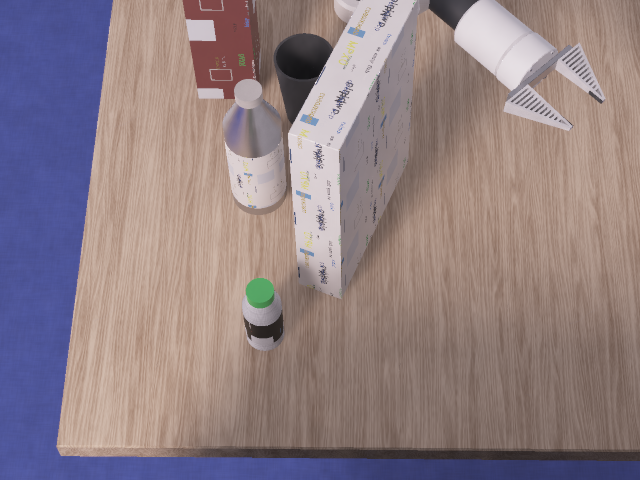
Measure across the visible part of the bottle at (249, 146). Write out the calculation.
True size ~ 6.3 cm
Edges: (226, 149), (282, 144)
Size in pixels = sqrt((282 - 226)**2 + (149 - 144)**2) = 56 px
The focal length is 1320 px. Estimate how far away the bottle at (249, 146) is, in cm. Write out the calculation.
Distance = focal length * true size / size in pixels = 1320 * 6.3 / 56 = 148.5 cm
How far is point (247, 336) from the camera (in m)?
1.47
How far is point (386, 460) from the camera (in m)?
2.26
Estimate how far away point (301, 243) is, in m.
1.43
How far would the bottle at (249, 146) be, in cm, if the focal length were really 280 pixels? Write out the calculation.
Distance = focal length * true size / size in pixels = 280 * 6.3 / 56 = 31.5 cm
